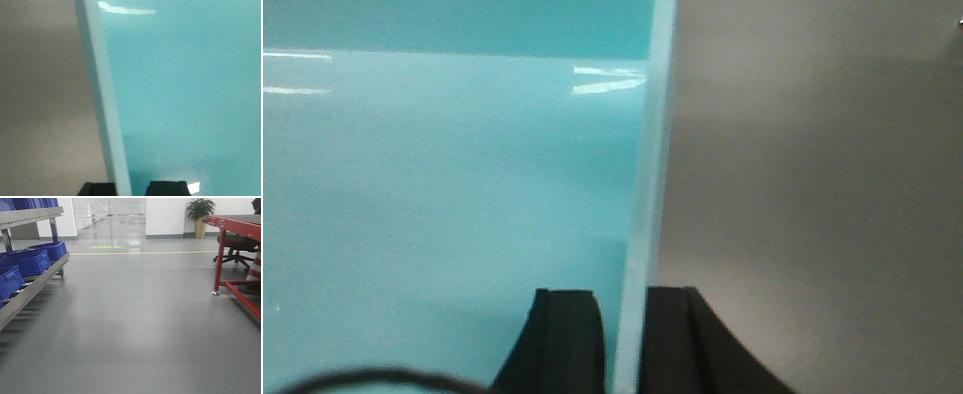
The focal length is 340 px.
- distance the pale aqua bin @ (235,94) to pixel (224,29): 0.039m
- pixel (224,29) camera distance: 0.205m
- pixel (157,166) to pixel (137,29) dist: 0.076m
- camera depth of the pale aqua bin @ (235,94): 0.199m
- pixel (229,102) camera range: 0.197m
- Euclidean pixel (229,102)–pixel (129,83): 0.060m
